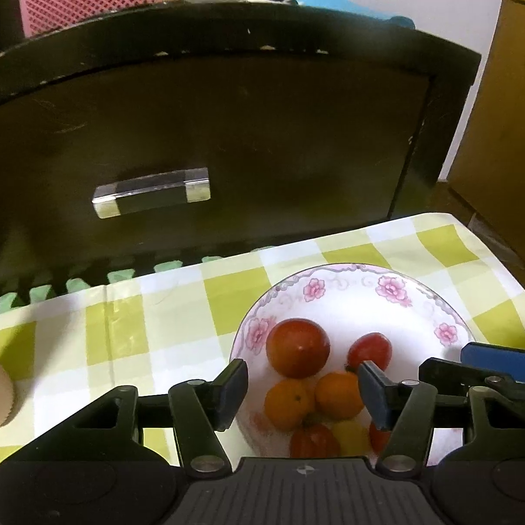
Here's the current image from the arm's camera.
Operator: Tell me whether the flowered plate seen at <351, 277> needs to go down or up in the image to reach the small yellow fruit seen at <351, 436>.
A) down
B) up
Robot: A)
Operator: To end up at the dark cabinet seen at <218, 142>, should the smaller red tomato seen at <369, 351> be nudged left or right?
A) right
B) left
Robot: B)
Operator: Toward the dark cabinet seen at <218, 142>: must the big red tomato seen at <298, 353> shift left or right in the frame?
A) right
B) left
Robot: B)
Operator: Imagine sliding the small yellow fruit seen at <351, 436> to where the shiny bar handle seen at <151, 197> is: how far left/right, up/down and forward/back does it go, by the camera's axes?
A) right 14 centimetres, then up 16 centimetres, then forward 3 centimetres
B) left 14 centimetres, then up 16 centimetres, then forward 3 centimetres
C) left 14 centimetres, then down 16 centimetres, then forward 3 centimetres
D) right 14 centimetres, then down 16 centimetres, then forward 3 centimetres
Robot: B)
